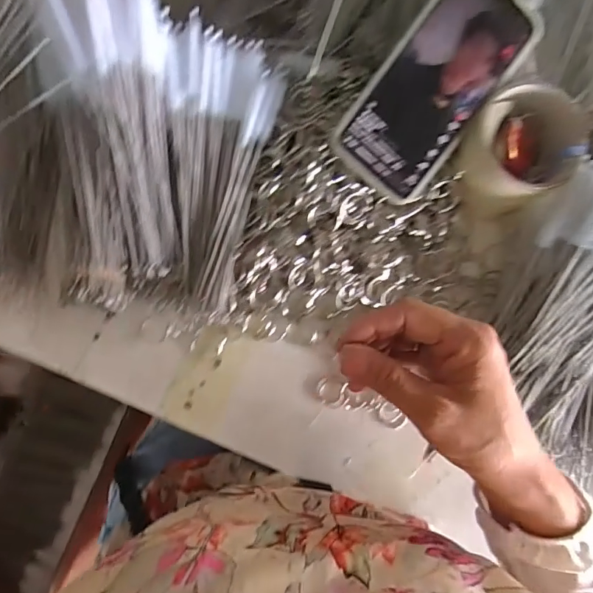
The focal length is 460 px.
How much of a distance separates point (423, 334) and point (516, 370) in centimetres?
17.8

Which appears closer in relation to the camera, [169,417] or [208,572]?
[208,572]

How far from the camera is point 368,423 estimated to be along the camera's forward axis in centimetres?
38.4

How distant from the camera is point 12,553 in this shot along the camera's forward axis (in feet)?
2.598

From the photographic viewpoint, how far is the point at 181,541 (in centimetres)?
24.2

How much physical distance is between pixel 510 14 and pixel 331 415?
1.088 feet

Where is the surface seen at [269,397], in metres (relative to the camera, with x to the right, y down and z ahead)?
(-0.022, 0.086, 0.384)

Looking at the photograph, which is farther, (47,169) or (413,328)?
(47,169)

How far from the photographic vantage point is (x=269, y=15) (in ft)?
1.254

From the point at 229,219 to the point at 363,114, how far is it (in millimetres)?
126

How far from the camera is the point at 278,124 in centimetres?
37.0

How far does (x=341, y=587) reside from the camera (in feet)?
0.730

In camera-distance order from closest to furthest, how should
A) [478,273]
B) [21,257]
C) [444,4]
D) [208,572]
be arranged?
[208,572] < [444,4] < [21,257] < [478,273]

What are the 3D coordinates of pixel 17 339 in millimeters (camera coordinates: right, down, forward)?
(-226, 36, 371)

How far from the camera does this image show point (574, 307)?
348 millimetres

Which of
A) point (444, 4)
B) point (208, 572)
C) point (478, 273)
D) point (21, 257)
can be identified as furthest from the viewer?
point (478, 273)

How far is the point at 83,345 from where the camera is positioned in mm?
370

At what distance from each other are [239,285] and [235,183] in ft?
0.258

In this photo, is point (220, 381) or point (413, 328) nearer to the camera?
point (413, 328)

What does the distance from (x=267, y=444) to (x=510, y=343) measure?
0.217 meters

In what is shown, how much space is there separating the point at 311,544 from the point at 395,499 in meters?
0.161

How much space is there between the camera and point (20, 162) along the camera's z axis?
1.197ft

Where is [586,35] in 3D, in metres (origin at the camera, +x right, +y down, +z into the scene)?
(0.255, -0.228, 0.412)
